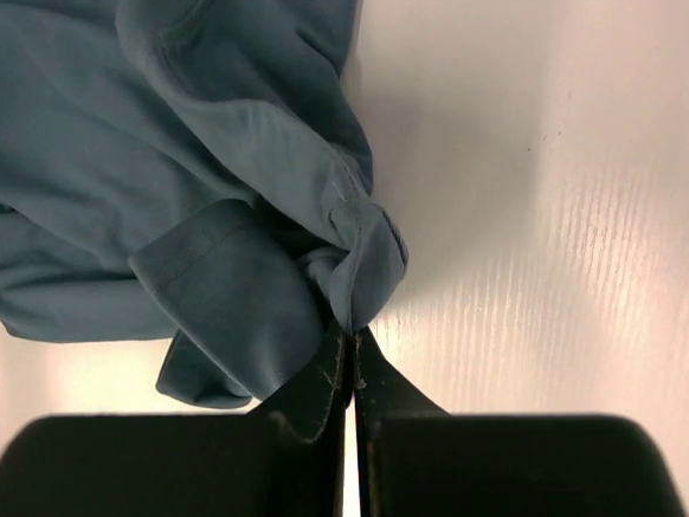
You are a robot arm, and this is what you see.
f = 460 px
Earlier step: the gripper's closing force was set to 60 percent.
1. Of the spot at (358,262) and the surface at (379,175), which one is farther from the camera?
the surface at (379,175)
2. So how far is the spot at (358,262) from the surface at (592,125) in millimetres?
121 mm
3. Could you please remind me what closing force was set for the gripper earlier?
60 percent
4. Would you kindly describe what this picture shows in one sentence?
A black two-fingered gripper is at a bunched-up piece of dark blue-grey fabric lying on a pale, smooth surface.
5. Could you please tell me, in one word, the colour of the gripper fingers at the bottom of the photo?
Black
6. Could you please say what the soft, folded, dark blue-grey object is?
A piece of fabric
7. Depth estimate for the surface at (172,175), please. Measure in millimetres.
270 mm
